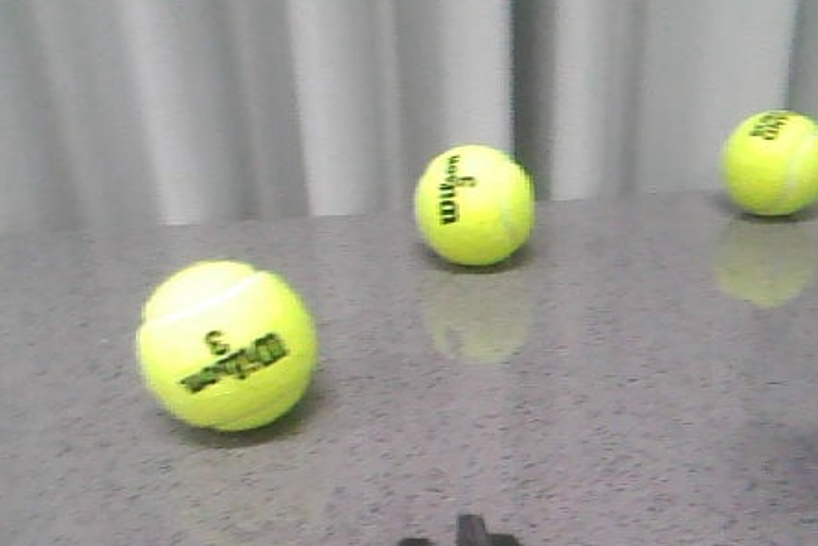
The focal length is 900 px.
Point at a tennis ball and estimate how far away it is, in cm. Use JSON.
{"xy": [227, 350], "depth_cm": 33.0}
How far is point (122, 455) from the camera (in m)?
0.352
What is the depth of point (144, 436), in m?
0.364
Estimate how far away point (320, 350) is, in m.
0.428
